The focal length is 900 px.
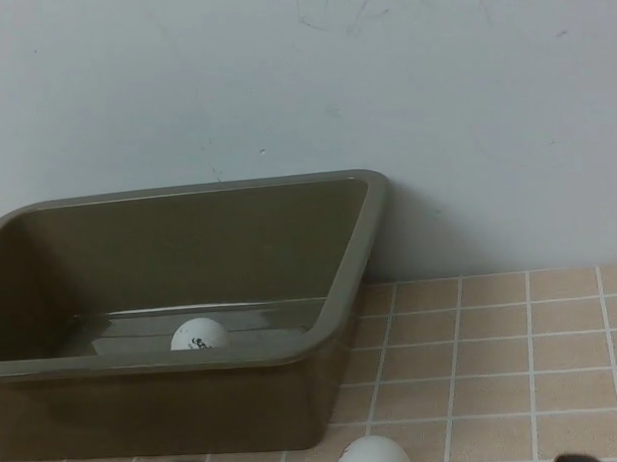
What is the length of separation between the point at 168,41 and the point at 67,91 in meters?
0.09

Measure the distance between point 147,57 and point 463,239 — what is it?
256 mm

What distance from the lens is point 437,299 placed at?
0.63 m

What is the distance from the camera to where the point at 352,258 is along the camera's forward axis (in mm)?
521

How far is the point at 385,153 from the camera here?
2.075 ft

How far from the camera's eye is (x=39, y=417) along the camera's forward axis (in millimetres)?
529

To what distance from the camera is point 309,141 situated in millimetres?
642

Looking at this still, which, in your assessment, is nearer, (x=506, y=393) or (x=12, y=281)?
(x=506, y=393)

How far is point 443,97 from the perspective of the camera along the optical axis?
0.60m

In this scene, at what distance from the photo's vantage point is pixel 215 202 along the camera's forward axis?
65.6 centimetres

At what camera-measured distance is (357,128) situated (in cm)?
62.8

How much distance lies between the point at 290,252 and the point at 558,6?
24.8 cm

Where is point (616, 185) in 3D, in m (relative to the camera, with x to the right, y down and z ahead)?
(0.208, -0.031, 0.606)

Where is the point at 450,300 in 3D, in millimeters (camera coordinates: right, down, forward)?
(100, 49, 630)

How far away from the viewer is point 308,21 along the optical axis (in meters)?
0.60

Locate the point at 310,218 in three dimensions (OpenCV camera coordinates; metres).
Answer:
(0.002, -0.009, 0.644)

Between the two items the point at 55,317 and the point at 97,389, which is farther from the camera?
the point at 55,317

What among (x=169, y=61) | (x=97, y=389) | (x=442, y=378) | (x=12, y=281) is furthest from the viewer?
(x=12, y=281)

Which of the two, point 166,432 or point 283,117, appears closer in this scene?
point 166,432

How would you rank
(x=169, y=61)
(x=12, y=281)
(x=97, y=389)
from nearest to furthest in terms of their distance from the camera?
(x=97, y=389) < (x=169, y=61) < (x=12, y=281)

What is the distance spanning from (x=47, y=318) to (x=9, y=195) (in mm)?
104

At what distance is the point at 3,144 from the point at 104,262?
116 millimetres

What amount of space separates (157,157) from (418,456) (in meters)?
0.31
